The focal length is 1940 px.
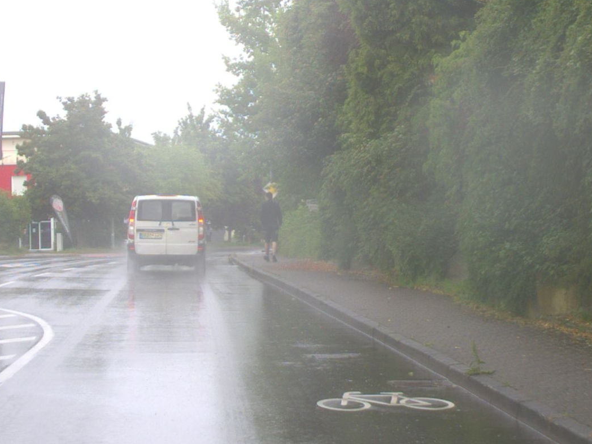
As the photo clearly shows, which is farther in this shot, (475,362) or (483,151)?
(483,151)

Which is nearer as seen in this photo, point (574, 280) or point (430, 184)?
point (574, 280)

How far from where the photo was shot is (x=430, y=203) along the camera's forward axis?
31.0m

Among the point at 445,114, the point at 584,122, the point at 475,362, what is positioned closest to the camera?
the point at 475,362

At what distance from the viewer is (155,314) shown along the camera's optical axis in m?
44.5

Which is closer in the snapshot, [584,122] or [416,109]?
[584,122]

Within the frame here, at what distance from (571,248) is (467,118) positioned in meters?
6.97

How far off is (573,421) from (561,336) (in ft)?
21.0

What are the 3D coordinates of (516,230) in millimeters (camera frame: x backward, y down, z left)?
(-22282, 94, -2526)

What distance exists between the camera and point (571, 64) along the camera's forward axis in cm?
1885

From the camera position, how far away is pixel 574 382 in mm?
14297

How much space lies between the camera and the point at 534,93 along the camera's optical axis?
20.6 m

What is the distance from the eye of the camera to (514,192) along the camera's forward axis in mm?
22571

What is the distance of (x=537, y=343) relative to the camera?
1772 cm

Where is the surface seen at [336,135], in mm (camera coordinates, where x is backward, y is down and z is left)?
(-38188, -1700, -810)

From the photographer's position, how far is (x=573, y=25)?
18.9 m

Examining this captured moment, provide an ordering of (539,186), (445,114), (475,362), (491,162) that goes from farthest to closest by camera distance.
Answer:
1. (445,114)
2. (491,162)
3. (539,186)
4. (475,362)

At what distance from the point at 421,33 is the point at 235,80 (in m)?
32.5

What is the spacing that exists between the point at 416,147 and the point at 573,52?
13.2m

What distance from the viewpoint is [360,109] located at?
36002mm

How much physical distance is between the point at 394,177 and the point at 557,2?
39.8 ft

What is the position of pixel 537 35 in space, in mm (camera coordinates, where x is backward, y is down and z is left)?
(-20388, -1950, -2539)

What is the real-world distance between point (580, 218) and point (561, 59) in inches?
138
